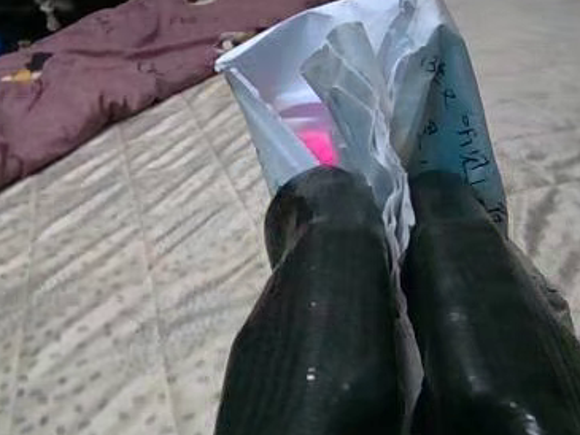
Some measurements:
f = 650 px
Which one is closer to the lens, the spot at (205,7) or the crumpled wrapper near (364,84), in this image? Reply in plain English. Comparing how far the spot at (205,7) and the crumpled wrapper near (364,84) are from the camera, the nearer is the crumpled wrapper near (364,84).
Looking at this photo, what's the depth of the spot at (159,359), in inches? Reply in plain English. The z-distance from the camera to the spot at (159,359) is 18.1 inches.
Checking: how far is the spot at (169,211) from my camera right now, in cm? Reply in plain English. In camera coordinates, the spot at (169,211) has a depth of 63.5 centimeters.
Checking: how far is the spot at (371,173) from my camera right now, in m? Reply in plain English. Measured from the camera, the spot at (371,173) is 0.099 meters away.
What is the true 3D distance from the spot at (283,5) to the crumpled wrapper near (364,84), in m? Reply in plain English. The distance separating the spot at (283,5) and the crumpled wrapper near (364,84) is roughly 1.108 meters.
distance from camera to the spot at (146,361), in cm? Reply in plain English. The spot at (146,361) appears at a camera distance of 46.1 centimeters.
